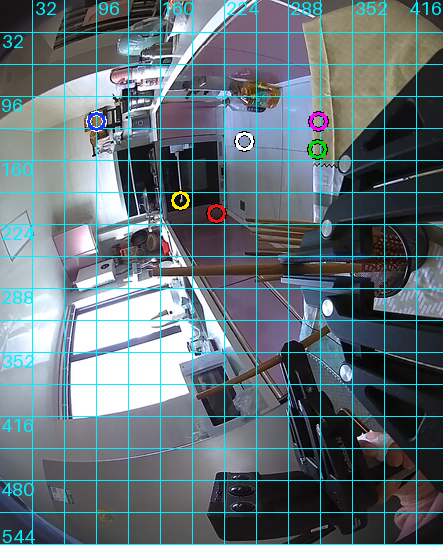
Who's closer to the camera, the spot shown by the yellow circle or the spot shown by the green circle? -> the spot shown by the green circle
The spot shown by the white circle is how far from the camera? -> 1.62 m
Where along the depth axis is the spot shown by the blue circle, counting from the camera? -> 1.48 m
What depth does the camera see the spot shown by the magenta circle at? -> 0.26 m
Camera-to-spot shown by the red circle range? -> 2.25 m
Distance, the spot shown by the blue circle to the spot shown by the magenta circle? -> 2.52 m
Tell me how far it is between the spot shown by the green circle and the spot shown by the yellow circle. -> 1.98 m
